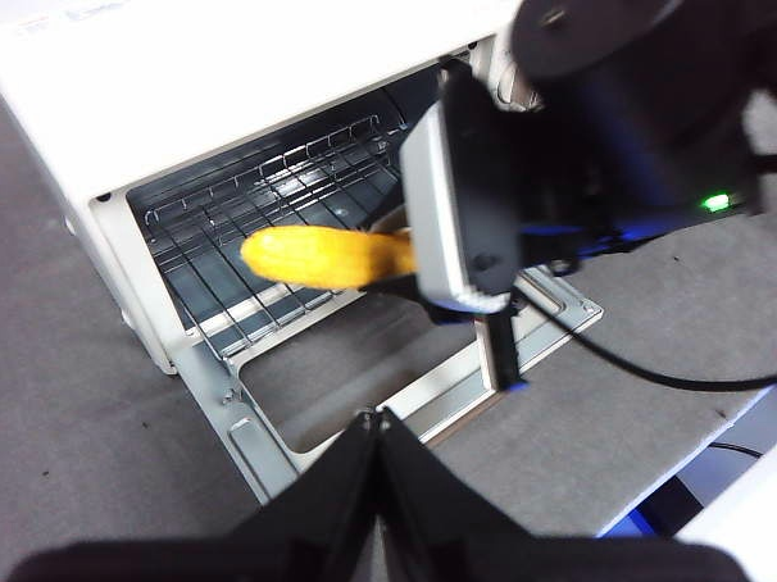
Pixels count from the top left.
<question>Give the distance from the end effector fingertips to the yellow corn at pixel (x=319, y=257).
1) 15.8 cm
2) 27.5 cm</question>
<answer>1)</answer>
